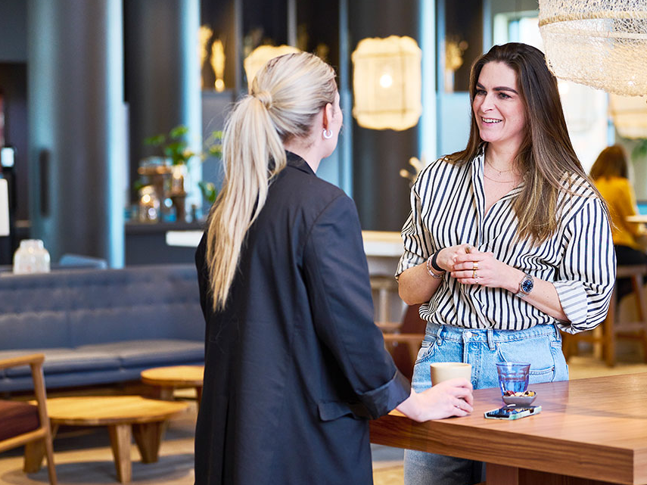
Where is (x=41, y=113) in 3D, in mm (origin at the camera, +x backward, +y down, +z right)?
(-10426, -1190, -2606)

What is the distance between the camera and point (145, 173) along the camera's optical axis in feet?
39.9

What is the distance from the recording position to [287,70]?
6.87ft

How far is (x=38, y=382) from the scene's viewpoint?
16.9 feet

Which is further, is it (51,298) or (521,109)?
(51,298)

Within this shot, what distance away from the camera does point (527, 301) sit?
2553mm

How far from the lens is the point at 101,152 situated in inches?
413

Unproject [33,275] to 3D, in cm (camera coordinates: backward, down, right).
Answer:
(-670, 19, -171)

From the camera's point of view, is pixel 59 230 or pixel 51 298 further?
pixel 59 230

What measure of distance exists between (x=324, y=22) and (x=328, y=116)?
1444cm

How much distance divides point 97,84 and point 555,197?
8402 millimetres

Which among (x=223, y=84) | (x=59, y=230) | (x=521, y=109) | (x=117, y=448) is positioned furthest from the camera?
(x=223, y=84)

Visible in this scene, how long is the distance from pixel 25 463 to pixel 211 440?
3.84 metres

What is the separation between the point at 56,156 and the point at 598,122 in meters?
5.33

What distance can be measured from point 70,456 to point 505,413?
4.27 metres

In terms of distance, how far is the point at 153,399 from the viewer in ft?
20.8

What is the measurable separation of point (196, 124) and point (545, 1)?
1237 cm

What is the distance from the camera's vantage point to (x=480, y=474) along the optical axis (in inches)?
107

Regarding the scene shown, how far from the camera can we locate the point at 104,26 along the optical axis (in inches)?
412

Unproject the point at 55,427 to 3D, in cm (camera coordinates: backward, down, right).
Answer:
(-573, 93, -135)

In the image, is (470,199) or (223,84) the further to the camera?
(223,84)

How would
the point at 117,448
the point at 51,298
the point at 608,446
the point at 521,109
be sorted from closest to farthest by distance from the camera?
the point at 608,446, the point at 521,109, the point at 117,448, the point at 51,298

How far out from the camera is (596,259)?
8.44ft
